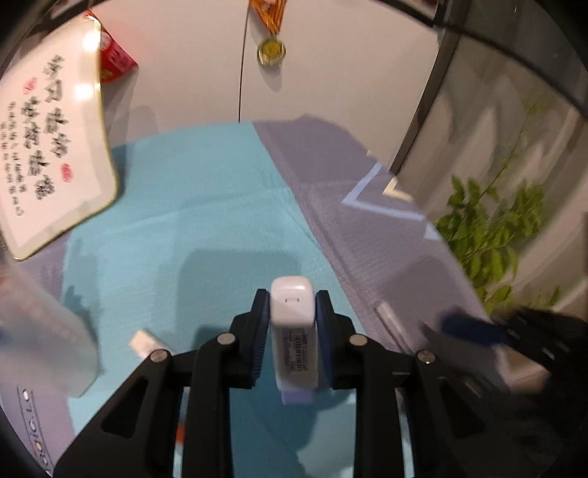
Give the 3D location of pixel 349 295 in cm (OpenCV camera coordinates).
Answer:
(4.3, 4.4, 17.1)

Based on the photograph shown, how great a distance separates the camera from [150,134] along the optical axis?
1.368 feet

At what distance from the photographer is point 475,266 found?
1.342 feet

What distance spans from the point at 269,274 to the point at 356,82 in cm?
55.2

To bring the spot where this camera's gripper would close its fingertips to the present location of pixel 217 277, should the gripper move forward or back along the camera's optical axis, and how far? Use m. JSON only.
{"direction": "forward", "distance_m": 0.031}

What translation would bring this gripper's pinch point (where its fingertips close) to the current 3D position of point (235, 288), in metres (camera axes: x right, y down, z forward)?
(-0.044, 0.001, 0.029)

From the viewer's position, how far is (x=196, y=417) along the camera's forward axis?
41mm

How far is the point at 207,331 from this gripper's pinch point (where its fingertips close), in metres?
0.07

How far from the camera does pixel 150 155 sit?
0.24m

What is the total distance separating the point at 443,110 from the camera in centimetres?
53.6

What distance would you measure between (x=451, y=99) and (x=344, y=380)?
32.21 inches

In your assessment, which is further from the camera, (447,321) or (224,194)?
(224,194)

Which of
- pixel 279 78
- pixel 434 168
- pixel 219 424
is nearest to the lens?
pixel 219 424

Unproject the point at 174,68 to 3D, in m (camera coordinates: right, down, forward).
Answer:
(-0.254, -0.359, 0.316)

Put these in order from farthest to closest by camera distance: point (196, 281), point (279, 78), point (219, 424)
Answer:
point (279, 78), point (196, 281), point (219, 424)

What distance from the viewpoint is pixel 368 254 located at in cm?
19.8

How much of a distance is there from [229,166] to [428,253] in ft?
0.80

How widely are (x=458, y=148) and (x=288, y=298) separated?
74.1cm

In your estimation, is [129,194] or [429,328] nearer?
[429,328]

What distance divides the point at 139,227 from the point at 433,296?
0.28 metres

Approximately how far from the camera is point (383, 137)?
638mm

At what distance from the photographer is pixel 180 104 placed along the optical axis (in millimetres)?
392

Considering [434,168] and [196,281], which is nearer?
[196,281]

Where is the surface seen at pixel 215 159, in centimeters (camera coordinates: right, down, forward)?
(-9.7, -9.8, 25.0)

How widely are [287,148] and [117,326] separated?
0.28 meters

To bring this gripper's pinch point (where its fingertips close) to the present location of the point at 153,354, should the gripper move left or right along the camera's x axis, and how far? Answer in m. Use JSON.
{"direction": "left", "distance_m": 0.052}

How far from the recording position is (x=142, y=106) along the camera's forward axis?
352 millimetres
